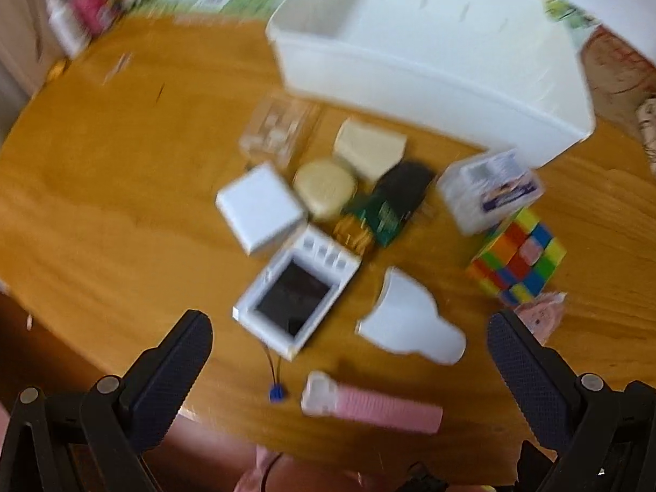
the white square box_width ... 0.055 m.
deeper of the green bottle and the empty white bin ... The empty white bin.
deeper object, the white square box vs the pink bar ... The white square box.
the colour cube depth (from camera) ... 0.215 m.
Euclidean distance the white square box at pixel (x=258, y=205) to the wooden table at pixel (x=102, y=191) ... 0.184 m.
